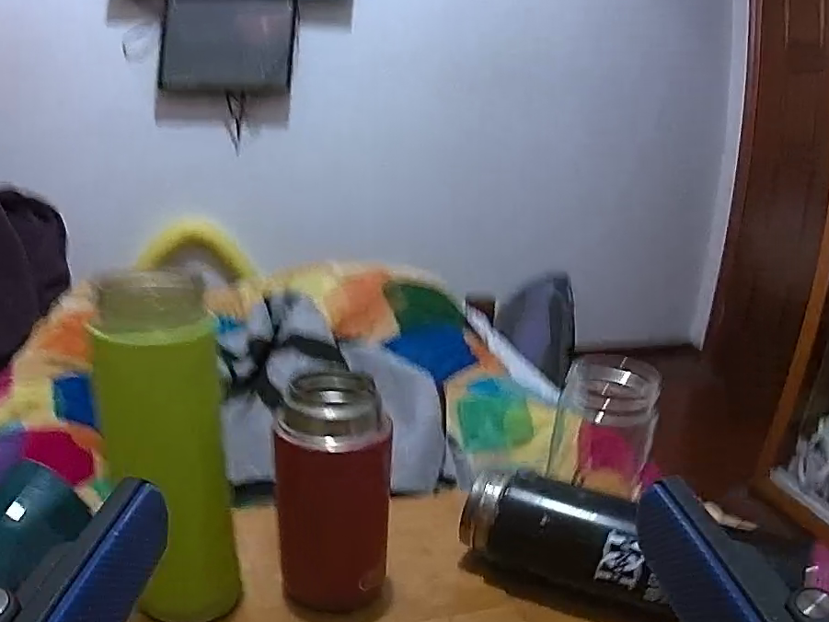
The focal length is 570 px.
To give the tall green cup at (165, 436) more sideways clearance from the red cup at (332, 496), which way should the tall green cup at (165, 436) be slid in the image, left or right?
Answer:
Left
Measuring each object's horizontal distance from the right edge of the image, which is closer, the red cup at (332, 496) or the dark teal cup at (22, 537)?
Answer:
The red cup
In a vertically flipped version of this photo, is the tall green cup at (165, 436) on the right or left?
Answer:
Left
